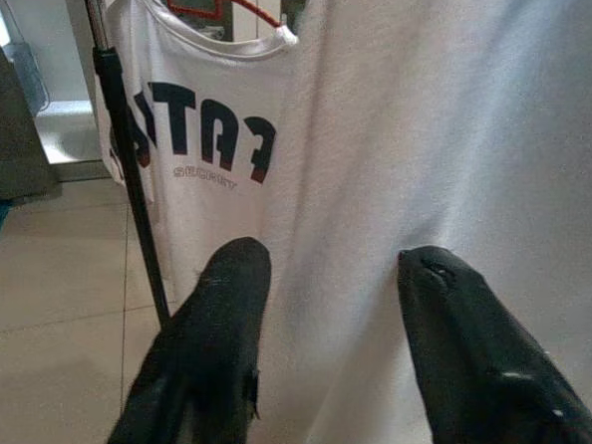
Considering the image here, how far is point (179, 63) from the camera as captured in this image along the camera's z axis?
0.529 meters

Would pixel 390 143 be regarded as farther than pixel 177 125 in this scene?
No

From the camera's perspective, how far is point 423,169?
9.3 centimetres

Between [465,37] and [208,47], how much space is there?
1.559 feet

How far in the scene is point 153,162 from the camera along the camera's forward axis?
0.630 m

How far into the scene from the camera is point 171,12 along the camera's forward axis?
500 millimetres

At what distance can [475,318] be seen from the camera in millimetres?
67

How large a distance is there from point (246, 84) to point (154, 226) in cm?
31.7

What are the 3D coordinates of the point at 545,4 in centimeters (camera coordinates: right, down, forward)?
(4.7, -4.1, 7.7)

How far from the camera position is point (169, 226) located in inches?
27.38

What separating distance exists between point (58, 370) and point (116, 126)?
2.133ft

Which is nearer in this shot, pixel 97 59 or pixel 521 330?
pixel 521 330

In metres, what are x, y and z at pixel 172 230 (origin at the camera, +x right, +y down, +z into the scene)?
(-0.211, 0.015, 0.700)

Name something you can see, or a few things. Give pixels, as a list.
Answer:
- cloth (455, 138)

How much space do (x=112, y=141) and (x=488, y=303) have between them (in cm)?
59.8

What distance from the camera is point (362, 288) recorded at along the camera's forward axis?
104 millimetres

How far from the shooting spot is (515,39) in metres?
0.081

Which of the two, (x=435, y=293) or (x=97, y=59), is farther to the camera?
(x=97, y=59)
